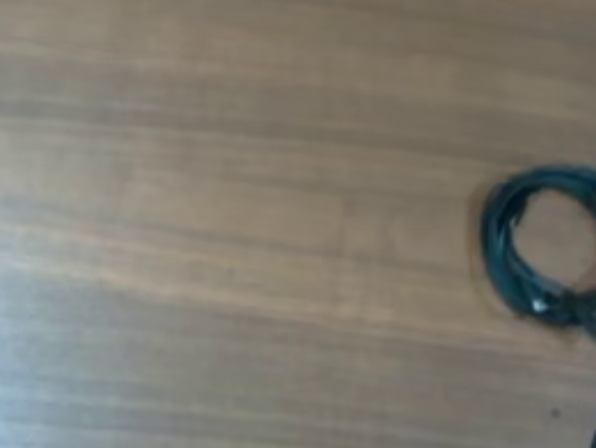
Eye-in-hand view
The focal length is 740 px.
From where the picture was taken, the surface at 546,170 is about 0.594 m away.
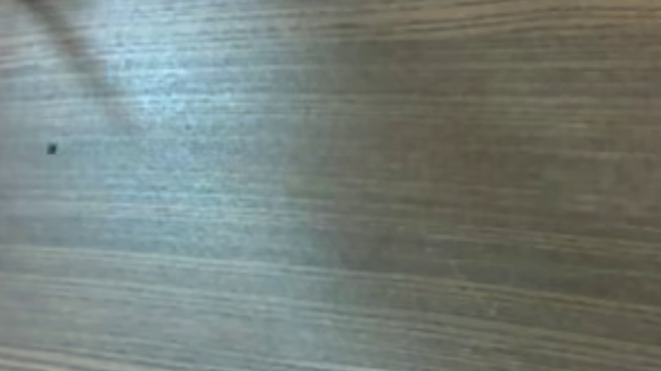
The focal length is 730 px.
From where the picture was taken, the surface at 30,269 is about 0.331 m away.
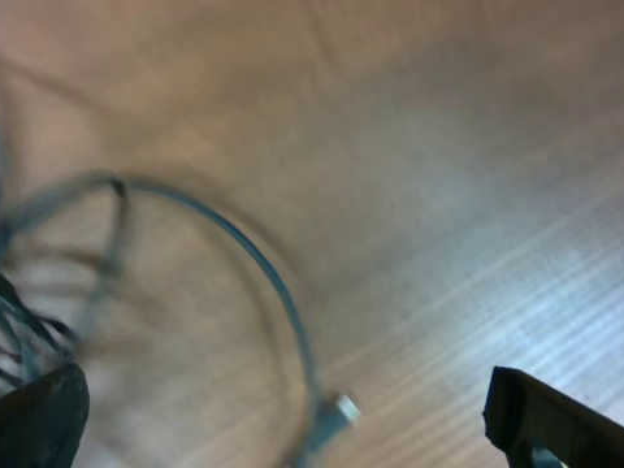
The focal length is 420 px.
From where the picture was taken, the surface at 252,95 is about 0.199 m away.
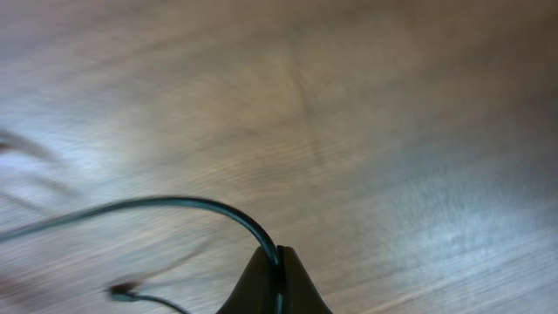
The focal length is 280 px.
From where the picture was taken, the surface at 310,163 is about 0.215 m away.
